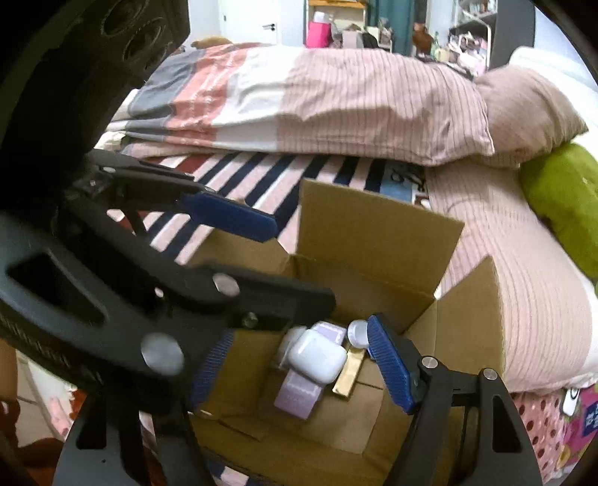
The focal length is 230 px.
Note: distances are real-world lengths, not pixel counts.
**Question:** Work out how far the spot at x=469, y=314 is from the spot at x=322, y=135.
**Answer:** About 40.5 cm.

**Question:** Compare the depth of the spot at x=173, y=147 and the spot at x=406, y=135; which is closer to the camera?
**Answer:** The spot at x=406, y=135.

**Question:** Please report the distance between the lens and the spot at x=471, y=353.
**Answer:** About 9.9 cm.

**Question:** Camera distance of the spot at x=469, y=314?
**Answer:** About 11.6 cm.

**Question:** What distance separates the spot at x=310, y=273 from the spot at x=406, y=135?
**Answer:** About 33.0 cm.

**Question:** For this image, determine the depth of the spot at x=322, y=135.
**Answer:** About 40.8 cm.

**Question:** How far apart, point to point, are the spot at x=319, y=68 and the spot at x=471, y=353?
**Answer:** About 56.6 cm.

